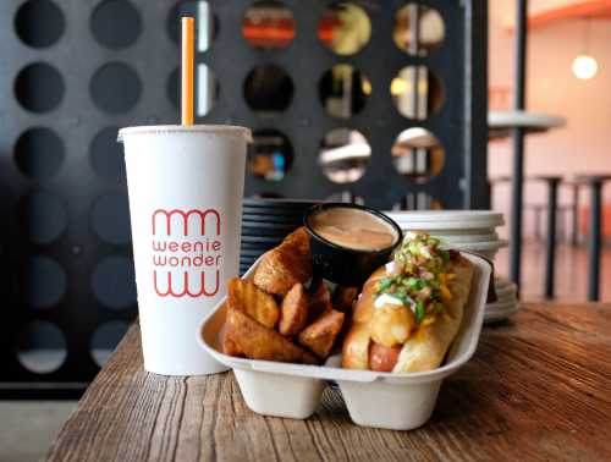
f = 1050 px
Query: The white paper cup near (182, 234) width in millimetres? Digits only.
Result: 74
Query: Which is at a greater distance from the camera, the orange striped straw near (187, 70) or the takeout container near (353, 384)?
Result: orange striped straw
Query: If I'm looking through this camera, how far away is the cup lid near (188, 130) in millimetres? Digits only.
Result: 727
